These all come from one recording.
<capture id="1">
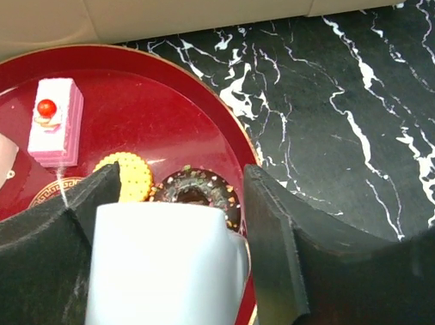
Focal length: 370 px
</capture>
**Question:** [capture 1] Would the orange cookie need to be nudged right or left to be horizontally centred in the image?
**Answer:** right

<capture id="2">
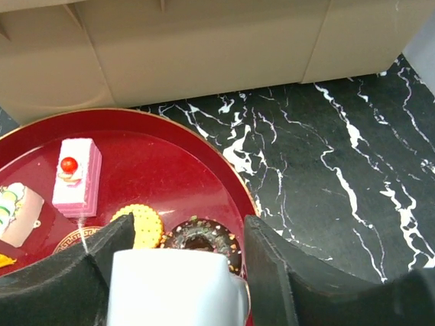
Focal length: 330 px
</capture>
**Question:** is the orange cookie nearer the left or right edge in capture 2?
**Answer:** left

